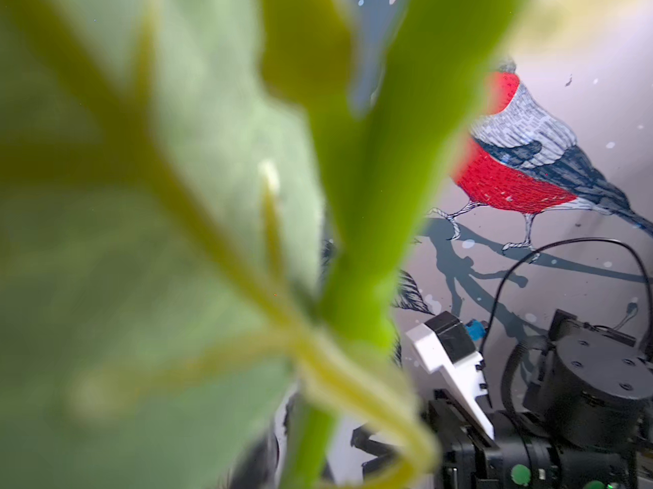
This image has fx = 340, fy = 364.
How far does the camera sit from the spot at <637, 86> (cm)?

about 54.9 centimetres

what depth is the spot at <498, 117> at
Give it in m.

about 0.586 metres

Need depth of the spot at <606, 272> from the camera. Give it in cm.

about 65.0 centimetres

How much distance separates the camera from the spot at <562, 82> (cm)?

about 55.8 centimetres

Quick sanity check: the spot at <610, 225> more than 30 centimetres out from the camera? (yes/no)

yes

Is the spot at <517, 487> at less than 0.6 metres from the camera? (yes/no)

yes

